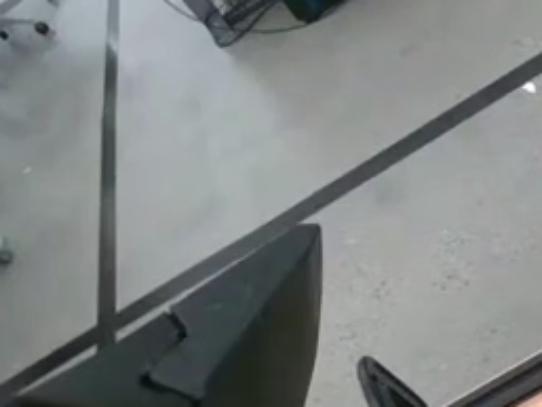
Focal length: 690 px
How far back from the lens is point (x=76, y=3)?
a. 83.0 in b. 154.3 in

b

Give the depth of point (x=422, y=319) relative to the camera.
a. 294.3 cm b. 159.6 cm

b

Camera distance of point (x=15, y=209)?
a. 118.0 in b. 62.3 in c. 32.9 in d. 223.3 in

a

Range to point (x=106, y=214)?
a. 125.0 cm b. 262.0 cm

b

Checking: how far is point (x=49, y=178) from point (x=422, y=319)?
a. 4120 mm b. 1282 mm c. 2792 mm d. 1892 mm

d

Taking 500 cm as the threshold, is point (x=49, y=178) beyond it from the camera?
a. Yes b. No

b

